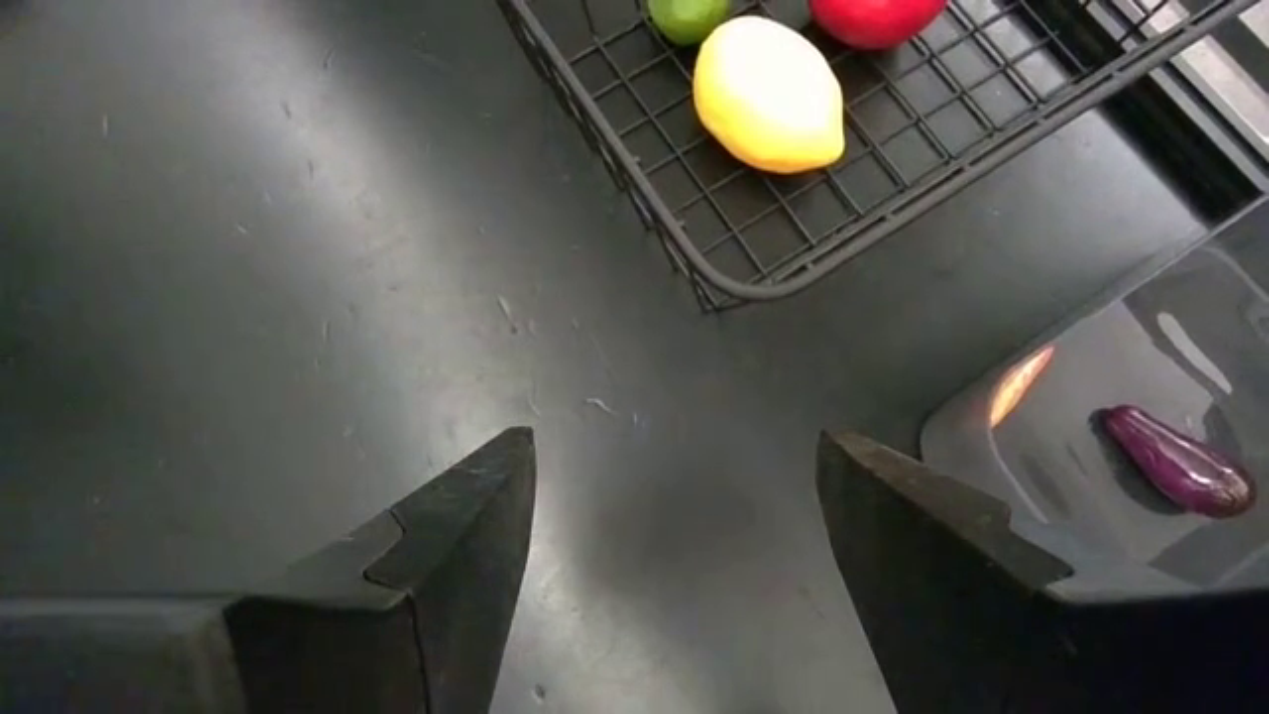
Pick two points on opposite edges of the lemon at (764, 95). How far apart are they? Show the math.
Physical size ≈ 6.5 cm
Endpoints: (692, 95), (841, 95)
Size in the image = 841 - 692 = 149 px
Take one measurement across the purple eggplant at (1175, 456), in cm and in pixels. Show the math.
Physical size ≈ 2.5 cm
Endpoints: (1155, 486), (1188, 437)
Size in the image = √((1188 - 1155)² + (486 - 437)²) = 59 px
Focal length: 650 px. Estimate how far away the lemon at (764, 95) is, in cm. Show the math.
Depth = focal length · physical size / size in the image = 650 · 6.5 / 149 = 28.4 cm
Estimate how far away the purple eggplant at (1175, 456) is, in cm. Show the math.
Depth = focal length · physical size / size in the image = 650 · 2.5 / 59 = 27.5 cm
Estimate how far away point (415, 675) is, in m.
0.061
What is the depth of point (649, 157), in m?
0.331
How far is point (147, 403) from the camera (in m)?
0.312
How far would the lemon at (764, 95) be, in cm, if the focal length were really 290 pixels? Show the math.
Depth = focal length · physical size / size in the image = 290 · 6.5 / 149 = 12.7 cm
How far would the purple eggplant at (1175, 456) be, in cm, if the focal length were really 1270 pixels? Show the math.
Depth = focal length · physical size / size in the image = 1270 · 2.5 / 59 = 53.8 cm
